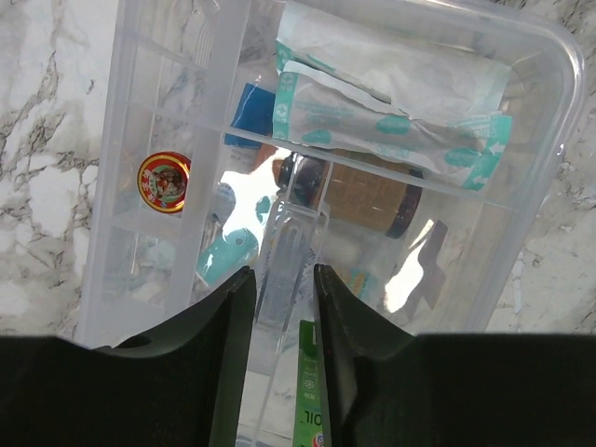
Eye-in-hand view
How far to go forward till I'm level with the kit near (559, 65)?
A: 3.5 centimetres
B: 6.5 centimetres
A: 3.5 centimetres
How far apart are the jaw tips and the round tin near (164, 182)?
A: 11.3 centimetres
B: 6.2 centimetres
B: 6.2 centimetres
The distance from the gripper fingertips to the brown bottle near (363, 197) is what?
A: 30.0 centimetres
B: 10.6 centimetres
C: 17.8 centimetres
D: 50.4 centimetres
B: 10.6 centimetres
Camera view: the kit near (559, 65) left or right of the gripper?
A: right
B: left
A: right
